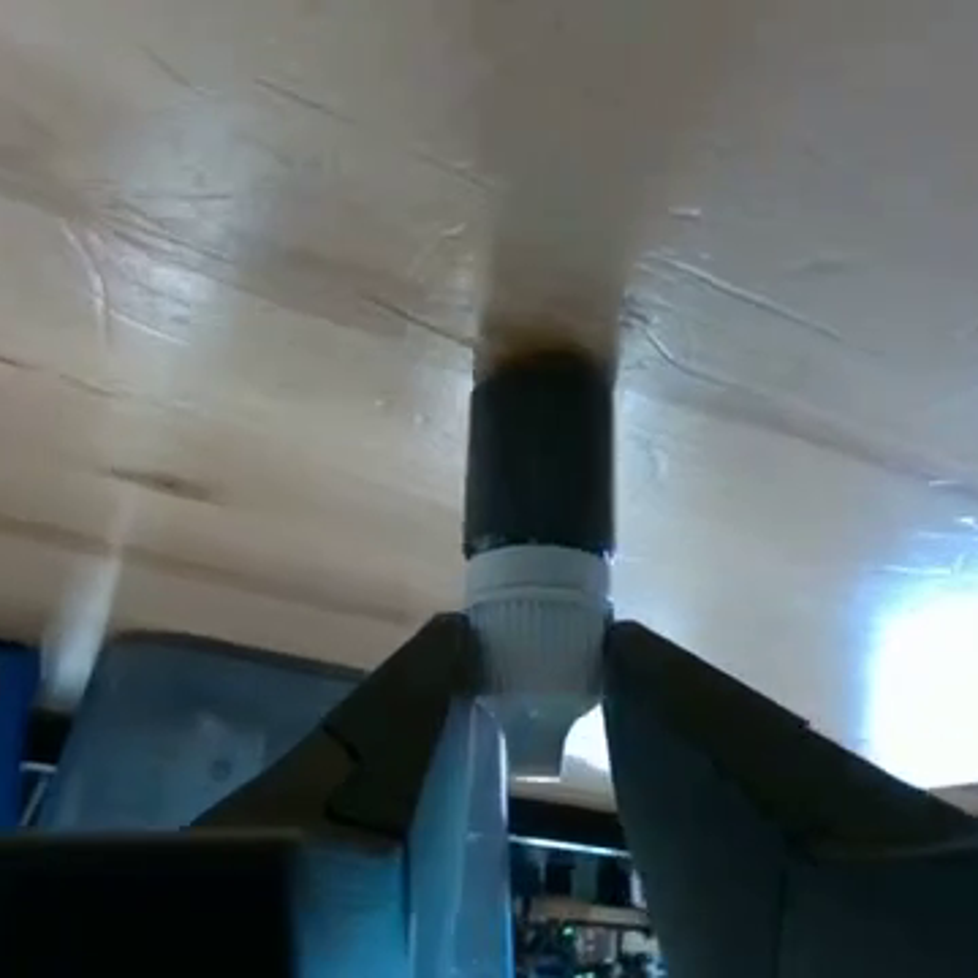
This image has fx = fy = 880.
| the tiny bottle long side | 5.0 cm |
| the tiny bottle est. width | 1.6 cm |
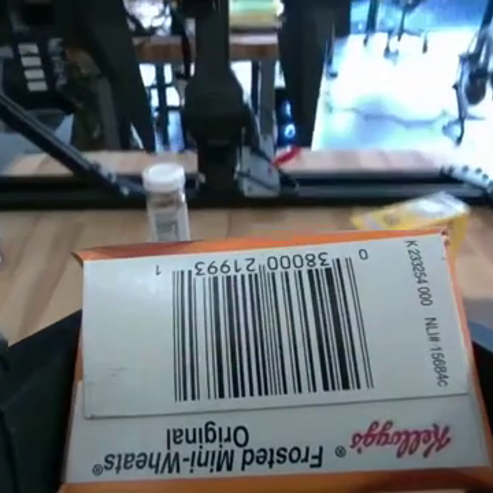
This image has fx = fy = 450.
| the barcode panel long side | 3.1 cm |
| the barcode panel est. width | 2.0 cm |
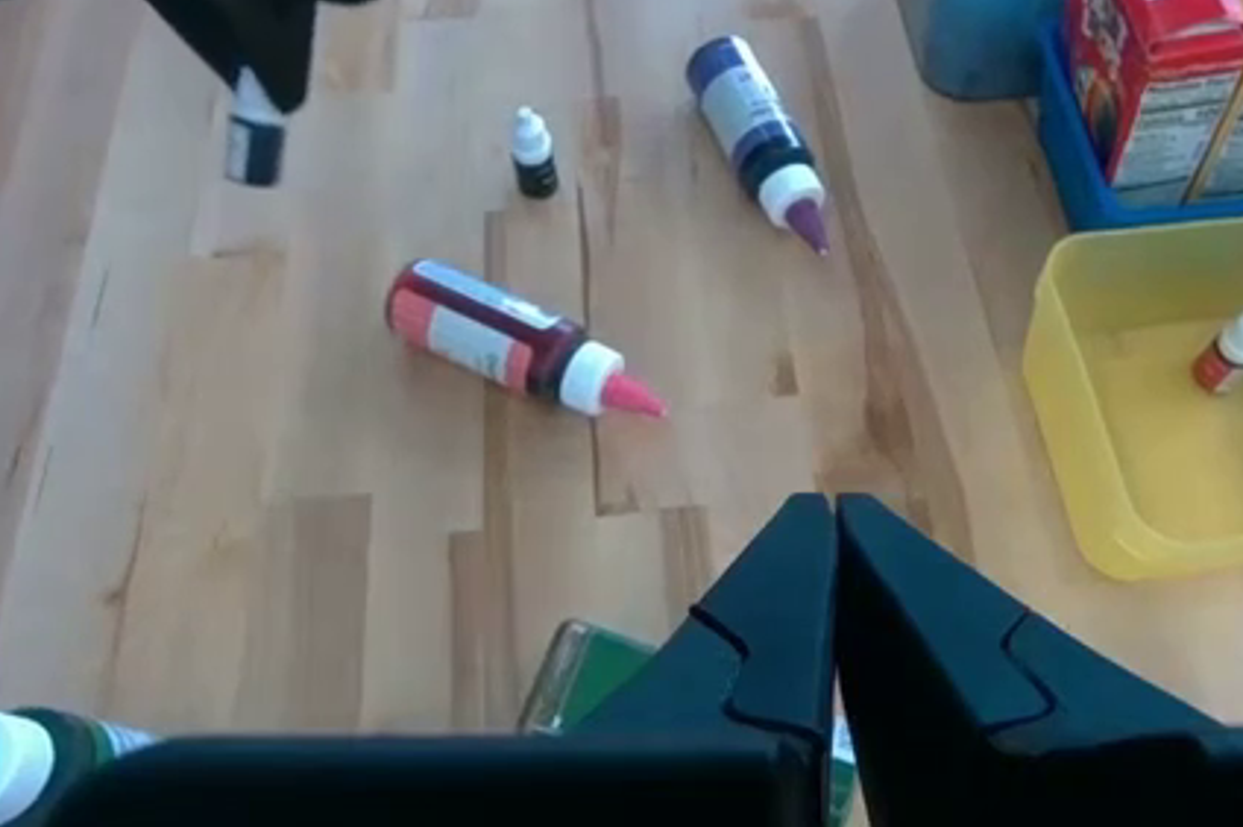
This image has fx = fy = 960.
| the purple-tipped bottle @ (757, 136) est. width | 3.5 cm |
